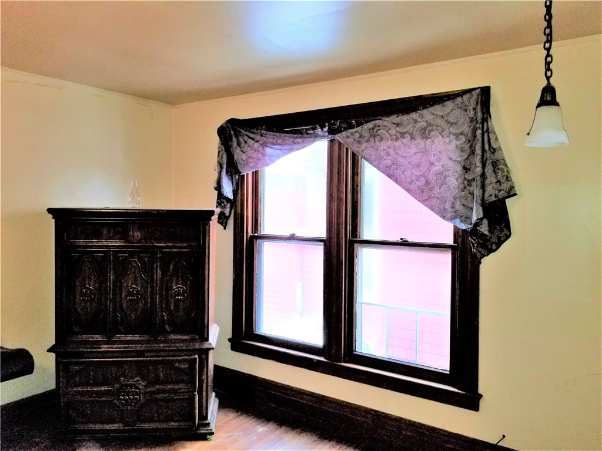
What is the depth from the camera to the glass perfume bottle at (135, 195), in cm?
311.3
